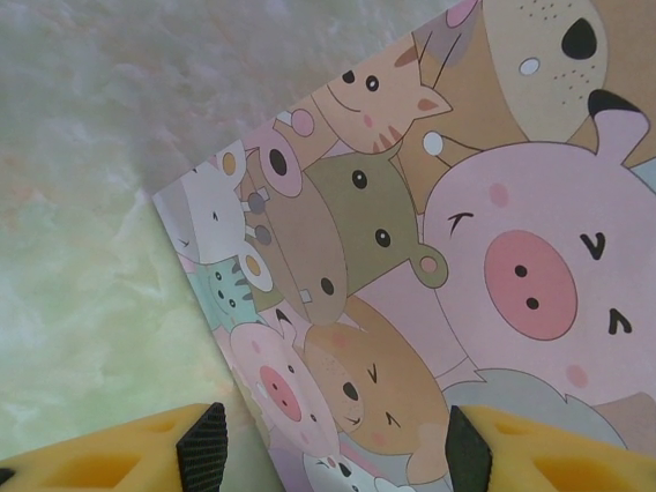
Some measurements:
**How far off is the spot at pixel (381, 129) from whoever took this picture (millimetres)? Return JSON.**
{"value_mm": 108}

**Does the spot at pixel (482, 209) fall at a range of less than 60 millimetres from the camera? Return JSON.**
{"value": false}

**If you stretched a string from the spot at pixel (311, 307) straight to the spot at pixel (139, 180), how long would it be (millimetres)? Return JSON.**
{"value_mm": 116}

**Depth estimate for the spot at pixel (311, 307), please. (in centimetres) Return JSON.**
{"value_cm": 15.2}

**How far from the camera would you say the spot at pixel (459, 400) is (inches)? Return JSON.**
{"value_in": 4.8}

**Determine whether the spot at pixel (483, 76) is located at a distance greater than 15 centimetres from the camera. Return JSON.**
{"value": false}

